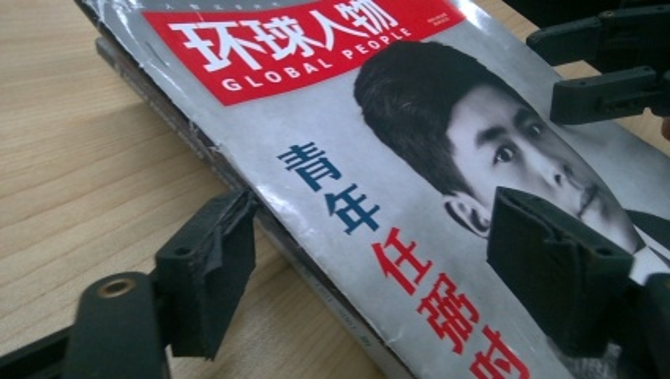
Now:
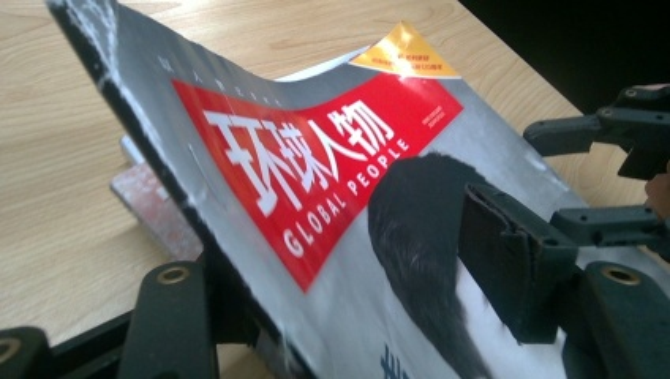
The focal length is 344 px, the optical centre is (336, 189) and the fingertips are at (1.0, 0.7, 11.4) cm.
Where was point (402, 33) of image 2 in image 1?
out of view
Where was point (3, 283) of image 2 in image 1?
[2, 138]
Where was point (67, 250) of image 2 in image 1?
[61, 120]
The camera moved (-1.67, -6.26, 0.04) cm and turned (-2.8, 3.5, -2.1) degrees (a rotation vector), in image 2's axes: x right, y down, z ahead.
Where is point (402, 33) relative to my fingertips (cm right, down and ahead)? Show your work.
In image 1: out of view, so can't triangulate
Depth: about 21.0 cm
Right of the camera = (x - centre x) * depth / focal length = (402 - 336) * 21.0 / 344 = 4.0 cm
Down from the camera = (y - centre y) * depth / focal length = (33 - 189) * 21.0 / 344 = -9.5 cm
Offset = (right, down, depth) - fingertips = (4.0, -9.5, 21.0) - (1.0, 0.7, 11.4) = (3.0, -10.2, 9.6) cm
Between the fingers? no
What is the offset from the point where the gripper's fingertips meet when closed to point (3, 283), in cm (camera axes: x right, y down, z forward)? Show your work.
In image 1: (2, 138)
Lens distortion: small
Corrected for the turn = (2, 138) rotated by (2.8, -3.5, 2.1) degrees = (-42, 103)
Disparity in y = 103 - 283 = -180 px
Pixels from centre = 103 - 189 = -86 px
Depth = (focal length * move down - pixels from centre * move ahead) / disparity = (344 * (-6.26) - (-86) * 0.04) / (-180) = (-2153.44 - (-3.44)) / (-180) = -2150 / (-180) = 11.9 cm
Right of the camera = (x - centre x) * depth / focal length = (3 - 336) * 11.9 / 344 = -11.5 cm
Down from the camera = (y - centre y) * depth / focal length = (283 - 189) * 11.9 / 344 = 3.3 cm
Offset = (right, down, depth) - fingertips = (-11.5, 3.3, 11.9) - (1.0, 0.7, 11.4) = (-12.5, 2.6, 0.5) cm
Between the fingers? no
